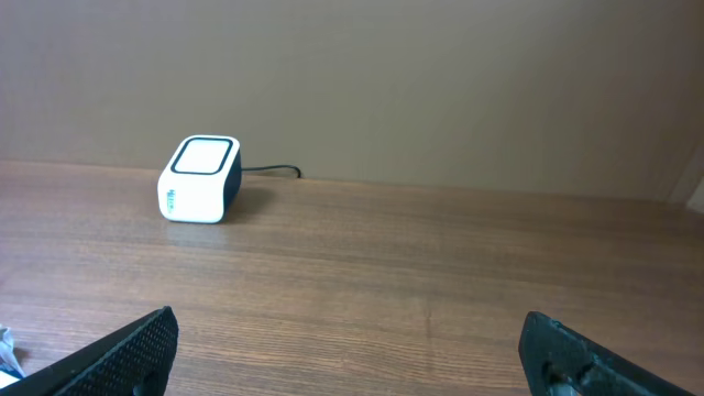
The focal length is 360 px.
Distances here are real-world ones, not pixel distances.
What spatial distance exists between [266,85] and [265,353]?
41.8cm

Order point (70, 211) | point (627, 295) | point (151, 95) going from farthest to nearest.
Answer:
point (151, 95), point (70, 211), point (627, 295)

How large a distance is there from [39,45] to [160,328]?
2.334 ft

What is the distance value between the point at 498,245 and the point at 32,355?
1.616ft

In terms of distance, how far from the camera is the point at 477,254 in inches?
17.55

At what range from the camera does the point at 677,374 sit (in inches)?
11.78

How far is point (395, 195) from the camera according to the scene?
0.591 meters

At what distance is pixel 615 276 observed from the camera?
417mm

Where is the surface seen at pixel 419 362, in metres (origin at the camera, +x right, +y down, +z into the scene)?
(0.060, 0.140, 0.299)

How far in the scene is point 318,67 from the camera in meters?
0.554

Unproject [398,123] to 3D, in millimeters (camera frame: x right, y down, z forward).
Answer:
(82, -119, 585)

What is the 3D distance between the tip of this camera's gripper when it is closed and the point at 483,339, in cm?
27.7

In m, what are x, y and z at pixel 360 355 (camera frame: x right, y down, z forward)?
(0.010, 0.135, 0.302)

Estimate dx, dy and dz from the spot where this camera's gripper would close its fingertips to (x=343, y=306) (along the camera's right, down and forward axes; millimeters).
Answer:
(-5, 75, 261)

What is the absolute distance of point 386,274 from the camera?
15.91 inches

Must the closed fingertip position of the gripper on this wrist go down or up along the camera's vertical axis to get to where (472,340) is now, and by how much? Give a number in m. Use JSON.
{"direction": "down", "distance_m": 0.096}

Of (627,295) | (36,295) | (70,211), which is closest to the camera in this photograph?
(36,295)

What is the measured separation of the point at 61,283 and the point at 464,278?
0.432m

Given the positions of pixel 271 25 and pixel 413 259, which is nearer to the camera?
pixel 413 259

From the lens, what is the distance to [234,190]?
1.735ft

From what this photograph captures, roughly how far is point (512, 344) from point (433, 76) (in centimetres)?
39.3

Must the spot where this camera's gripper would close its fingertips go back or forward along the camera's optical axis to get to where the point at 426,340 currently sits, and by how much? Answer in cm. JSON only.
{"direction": "forward", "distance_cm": 22.6}

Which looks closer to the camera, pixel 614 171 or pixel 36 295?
pixel 36 295

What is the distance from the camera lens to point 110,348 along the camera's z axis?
7.0cm

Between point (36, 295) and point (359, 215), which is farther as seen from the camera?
point (359, 215)

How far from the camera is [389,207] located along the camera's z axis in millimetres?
550

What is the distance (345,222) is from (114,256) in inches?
11.21
